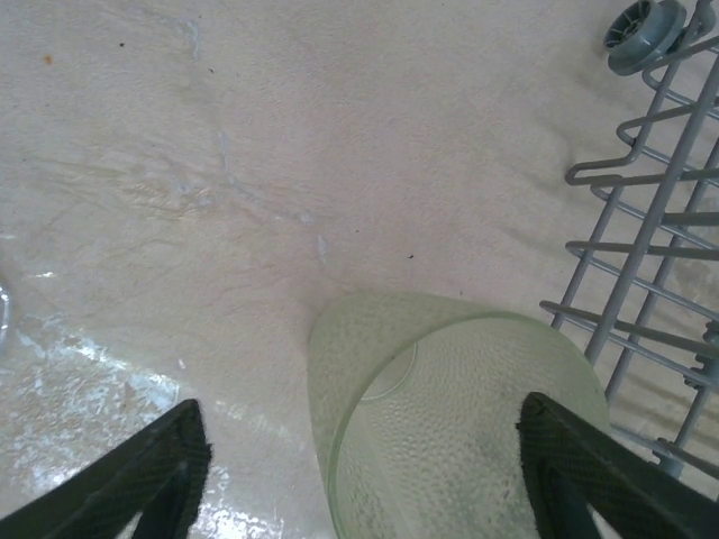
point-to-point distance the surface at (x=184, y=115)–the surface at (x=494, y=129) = 15 centimeters
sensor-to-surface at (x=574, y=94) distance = 24 centimeters
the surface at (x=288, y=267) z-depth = 21 centimeters
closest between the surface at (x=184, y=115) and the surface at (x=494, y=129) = the surface at (x=184, y=115)
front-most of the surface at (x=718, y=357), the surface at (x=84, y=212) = the surface at (x=84, y=212)
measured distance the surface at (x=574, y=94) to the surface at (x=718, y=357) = 16 centimeters
